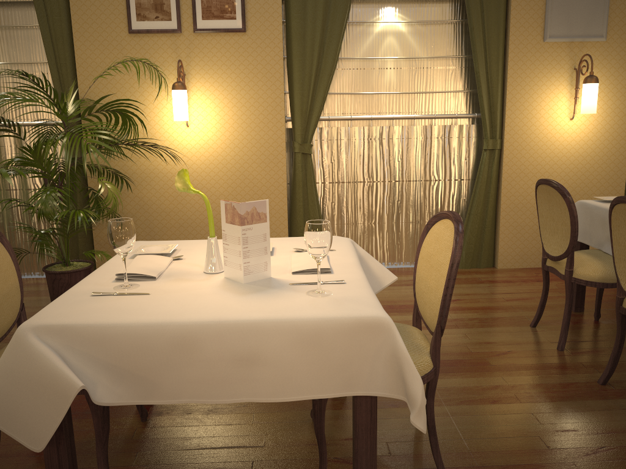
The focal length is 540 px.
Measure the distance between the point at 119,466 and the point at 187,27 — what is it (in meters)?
3.37

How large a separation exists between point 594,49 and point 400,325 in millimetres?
3560

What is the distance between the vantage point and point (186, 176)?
194cm

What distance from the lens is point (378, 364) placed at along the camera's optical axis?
1.54m

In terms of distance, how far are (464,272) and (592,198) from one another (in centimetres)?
128

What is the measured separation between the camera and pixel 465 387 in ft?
8.70

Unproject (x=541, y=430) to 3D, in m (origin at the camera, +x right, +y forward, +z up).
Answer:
(0.96, 2.28, -0.82)

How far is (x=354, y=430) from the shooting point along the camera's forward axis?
162 centimetres

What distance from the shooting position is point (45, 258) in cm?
479

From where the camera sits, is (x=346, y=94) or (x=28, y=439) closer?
(x=28, y=439)

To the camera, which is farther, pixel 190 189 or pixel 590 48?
pixel 590 48

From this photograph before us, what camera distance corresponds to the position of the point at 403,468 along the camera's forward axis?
6.69 ft

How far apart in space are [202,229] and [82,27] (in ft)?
6.05

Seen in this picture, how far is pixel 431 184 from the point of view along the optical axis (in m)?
4.80

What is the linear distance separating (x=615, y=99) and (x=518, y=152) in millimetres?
906

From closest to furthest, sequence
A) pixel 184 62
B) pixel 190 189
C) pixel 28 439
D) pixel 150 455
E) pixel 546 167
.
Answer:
pixel 28 439 → pixel 190 189 → pixel 150 455 → pixel 184 62 → pixel 546 167

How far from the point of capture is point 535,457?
209 cm

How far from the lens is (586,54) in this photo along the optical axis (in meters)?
4.29

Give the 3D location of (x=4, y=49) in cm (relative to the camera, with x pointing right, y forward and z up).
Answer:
(-255, 449, 153)

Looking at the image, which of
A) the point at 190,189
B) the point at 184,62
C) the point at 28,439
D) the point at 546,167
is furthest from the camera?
the point at 546,167

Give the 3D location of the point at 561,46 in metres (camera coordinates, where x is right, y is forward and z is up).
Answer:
(2.03, 4.44, 1.54)

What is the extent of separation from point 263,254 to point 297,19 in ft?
10.0

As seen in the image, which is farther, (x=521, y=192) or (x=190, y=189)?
(x=521, y=192)
